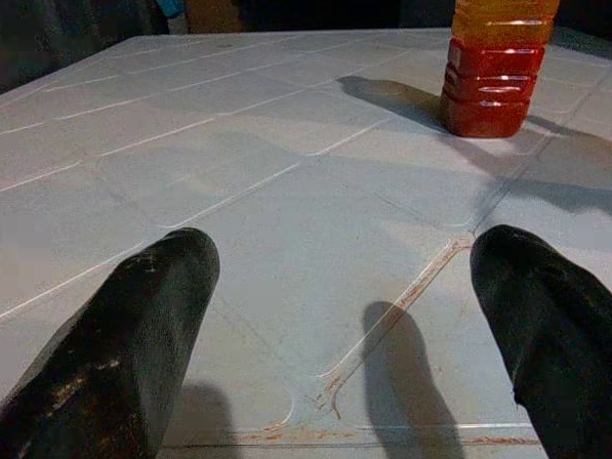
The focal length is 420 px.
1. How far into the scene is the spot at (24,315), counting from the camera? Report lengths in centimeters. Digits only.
16.5
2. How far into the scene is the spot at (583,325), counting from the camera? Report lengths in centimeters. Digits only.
6.3
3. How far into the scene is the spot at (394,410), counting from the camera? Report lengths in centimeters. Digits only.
12.4
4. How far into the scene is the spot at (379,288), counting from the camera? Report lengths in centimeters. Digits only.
17.1
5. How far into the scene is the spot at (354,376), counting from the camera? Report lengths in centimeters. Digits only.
13.5
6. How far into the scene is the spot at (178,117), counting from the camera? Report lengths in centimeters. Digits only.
36.1
